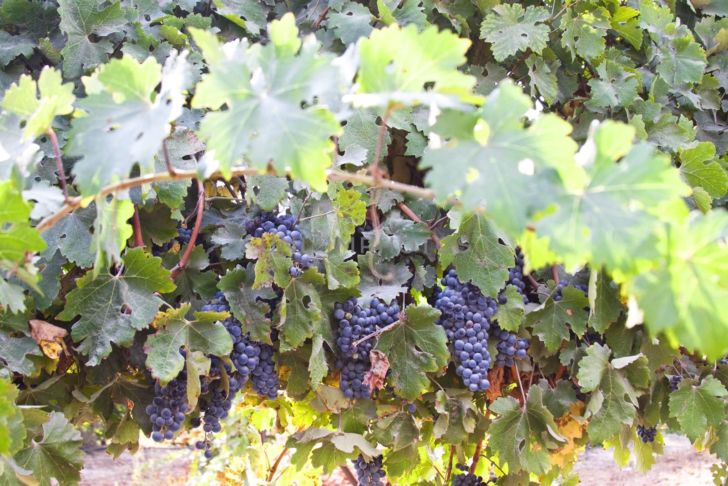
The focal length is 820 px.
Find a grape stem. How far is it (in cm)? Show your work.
Pixel: (194, 231)
Edges: (173, 279), (204, 184)
Apparent size = sqrt((204 - 173)^2 + (279 - 184)^2) = 100 px
Physical size ≈ 12.7 cm
Distance = focal length * physical size / apparent size = 820 * 12.7 / 100 = 104.1 cm
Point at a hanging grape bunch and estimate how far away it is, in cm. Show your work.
Pixel: (285, 235)
Edges: (261, 214), (310, 267)
Apparent size = sqrt((310 - 261)^2 + (267 - 214)^2) = 72 px
Physical size ≈ 9.2 cm
Distance = focal length * physical size / apparent size = 820 * 9.2 / 72 = 104.8 cm
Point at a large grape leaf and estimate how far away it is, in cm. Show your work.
Pixel: (269, 103)
Edges: (197, 30), (324, 189)
Apparent size = sqrt((324 - 197)^2 + (189 - 30)^2) = 203 px
Physical size ≈ 17.1 cm
Distance = focal length * physical size / apparent size = 820 * 17.1 / 203 = 69.1 cm
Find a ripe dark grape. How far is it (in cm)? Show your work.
Pixel: (467, 328)
Edges: (452, 269), (481, 391)
Apparent size = sqrt((481 - 452)^2 + (391 - 269)^2) = 125 px
Physical size ≈ 16.0 cm
Distance = focal length * physical size / apparent size = 820 * 16.0 / 125 = 105.0 cm
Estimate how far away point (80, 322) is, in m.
0.97
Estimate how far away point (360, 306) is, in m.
1.05
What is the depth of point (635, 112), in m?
1.23
